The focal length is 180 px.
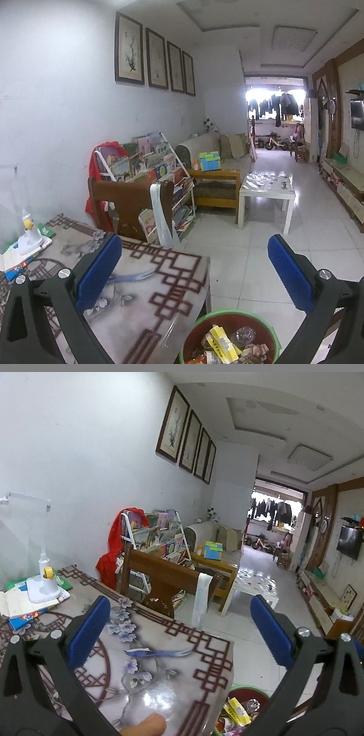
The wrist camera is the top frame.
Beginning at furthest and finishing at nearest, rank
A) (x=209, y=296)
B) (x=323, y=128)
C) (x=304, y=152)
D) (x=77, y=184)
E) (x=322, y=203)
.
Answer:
1. (x=304, y=152)
2. (x=323, y=128)
3. (x=322, y=203)
4. (x=77, y=184)
5. (x=209, y=296)

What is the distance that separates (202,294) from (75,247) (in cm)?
52.3

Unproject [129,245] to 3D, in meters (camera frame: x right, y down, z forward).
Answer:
(-0.190, 0.224, 0.603)

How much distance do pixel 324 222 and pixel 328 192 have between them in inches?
38.30

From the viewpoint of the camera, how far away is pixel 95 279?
77 mm

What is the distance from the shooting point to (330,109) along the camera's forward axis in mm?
2590

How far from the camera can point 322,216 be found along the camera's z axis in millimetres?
1699

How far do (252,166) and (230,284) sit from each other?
10.302 ft

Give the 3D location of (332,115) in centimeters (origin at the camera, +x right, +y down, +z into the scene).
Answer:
(303.5, -139.5, 254.5)

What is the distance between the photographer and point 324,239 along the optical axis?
135.1 cm

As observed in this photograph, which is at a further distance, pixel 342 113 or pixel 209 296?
pixel 342 113

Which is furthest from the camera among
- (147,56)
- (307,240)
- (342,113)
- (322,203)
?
(342,113)

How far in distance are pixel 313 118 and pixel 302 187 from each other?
218.6cm

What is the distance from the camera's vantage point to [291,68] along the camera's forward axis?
3.38 metres

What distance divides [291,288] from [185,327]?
0.36 m

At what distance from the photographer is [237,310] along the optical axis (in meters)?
0.38

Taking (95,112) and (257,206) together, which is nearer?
(95,112)

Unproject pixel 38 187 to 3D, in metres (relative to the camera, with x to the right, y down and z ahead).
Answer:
(-0.808, 0.027, 0.777)

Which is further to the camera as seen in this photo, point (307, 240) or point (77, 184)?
point (307, 240)

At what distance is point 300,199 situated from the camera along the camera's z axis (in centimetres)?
218.3

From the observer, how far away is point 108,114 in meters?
1.26

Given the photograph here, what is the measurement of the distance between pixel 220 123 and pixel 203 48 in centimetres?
151.9

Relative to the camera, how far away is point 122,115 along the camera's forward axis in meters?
1.41
